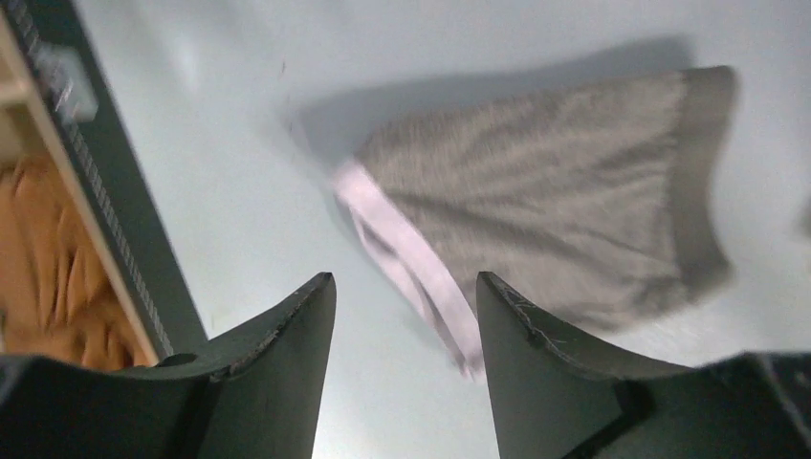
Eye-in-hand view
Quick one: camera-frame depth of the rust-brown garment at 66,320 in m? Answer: ~0.185 metres
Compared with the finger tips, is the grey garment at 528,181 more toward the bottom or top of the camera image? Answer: top
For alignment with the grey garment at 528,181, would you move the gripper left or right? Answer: right
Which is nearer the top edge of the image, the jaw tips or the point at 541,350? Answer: the jaw tips
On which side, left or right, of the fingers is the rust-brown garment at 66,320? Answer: left
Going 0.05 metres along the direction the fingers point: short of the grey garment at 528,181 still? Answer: yep
